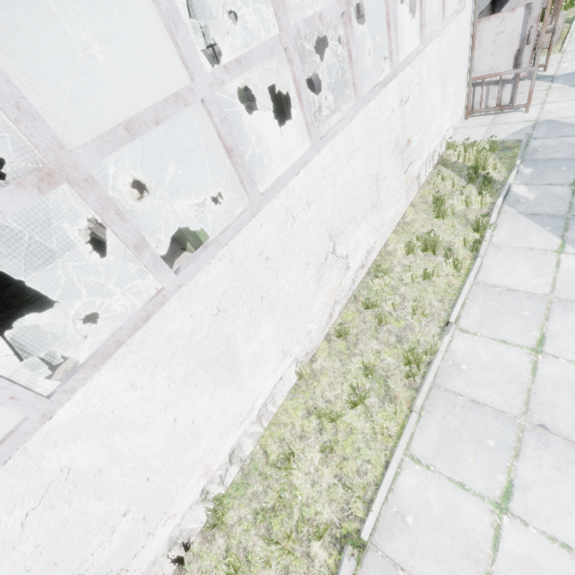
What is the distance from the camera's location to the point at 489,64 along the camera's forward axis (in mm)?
7852

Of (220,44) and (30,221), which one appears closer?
(30,221)

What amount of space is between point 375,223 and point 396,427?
11.9 ft

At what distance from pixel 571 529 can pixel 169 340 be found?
4180 millimetres

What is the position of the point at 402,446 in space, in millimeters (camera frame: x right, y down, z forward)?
(1391, 1921, 3463)

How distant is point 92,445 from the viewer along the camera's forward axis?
241 centimetres

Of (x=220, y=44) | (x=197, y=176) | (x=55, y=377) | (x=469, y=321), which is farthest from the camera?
(x=220, y=44)

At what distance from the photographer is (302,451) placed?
12.9ft

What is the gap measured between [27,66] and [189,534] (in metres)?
20.8

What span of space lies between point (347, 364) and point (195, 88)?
13.2 feet

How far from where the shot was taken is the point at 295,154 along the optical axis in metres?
4.38

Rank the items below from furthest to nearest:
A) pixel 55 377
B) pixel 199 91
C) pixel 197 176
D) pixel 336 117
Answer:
pixel 336 117 → pixel 197 176 → pixel 55 377 → pixel 199 91

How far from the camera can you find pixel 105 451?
250 cm

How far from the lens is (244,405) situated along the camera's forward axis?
151 inches

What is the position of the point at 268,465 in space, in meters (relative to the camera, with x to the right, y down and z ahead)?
(-0.25, 2.30, 3.70)

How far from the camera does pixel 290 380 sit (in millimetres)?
4559

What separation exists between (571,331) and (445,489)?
8.88ft

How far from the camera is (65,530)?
7.84 feet

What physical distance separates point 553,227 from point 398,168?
2893mm

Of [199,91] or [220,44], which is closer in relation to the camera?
[199,91]

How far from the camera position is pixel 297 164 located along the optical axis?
360 cm

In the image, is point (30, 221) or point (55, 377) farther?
point (30, 221)

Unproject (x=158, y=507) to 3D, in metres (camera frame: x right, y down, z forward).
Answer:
(-1.39, 2.37, 3.10)
